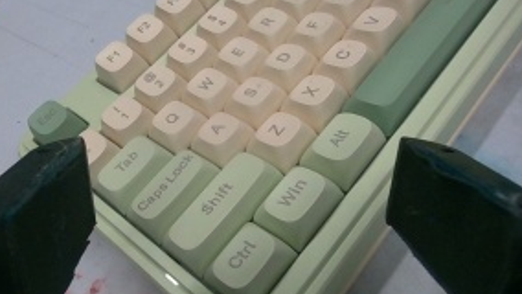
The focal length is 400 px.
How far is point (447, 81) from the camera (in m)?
0.129
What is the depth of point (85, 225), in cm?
9.8
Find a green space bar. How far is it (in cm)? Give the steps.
Pixel: (397, 81)
Edge pixels: (412, 24), (452, 56)
Span in the image = sqrt((452 - 412)**2 + (56 - 24)**2) = 51 px
Real span ~ 1.7 cm
Depth = focal length * real span / span in the image = 400 * 1.7 / 51 = 13.3 cm
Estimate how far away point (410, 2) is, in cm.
14.3
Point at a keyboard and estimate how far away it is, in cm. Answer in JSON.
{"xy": [245, 107], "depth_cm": 13.9}
